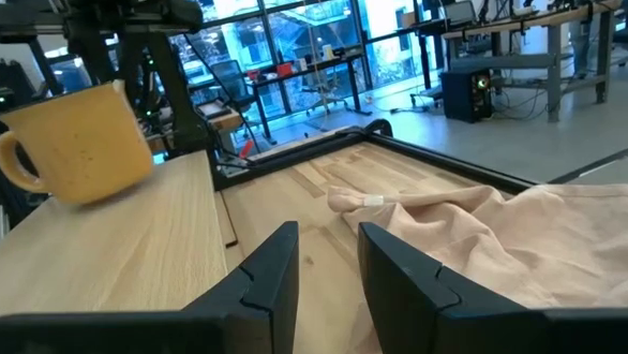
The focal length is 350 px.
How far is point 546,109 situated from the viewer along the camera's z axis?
3534 mm

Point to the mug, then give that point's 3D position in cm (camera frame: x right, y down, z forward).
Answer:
[78, 144], at (-20.8, -2.9, 29.9)

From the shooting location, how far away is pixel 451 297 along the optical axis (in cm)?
6.4

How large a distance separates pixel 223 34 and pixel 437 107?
9.576 ft

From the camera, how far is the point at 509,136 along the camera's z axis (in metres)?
3.10

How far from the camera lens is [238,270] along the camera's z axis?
7.0 cm

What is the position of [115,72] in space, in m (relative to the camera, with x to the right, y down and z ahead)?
(-0.209, -0.110, 0.356)

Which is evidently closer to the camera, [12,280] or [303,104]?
[12,280]

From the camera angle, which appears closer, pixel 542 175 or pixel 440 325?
pixel 440 325

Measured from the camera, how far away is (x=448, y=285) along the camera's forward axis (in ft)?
0.23

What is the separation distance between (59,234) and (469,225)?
38.1 cm

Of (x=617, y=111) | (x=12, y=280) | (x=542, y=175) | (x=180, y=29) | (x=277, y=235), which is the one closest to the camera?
(x=277, y=235)

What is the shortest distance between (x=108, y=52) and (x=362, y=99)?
5.06 metres

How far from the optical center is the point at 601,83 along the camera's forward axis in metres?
3.43

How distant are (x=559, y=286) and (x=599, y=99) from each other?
13.534 ft

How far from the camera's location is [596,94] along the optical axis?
11.818ft

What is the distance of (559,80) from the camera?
10.294ft

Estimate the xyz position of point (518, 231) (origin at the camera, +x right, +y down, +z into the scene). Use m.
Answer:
(0.215, 0.057, 0.372)
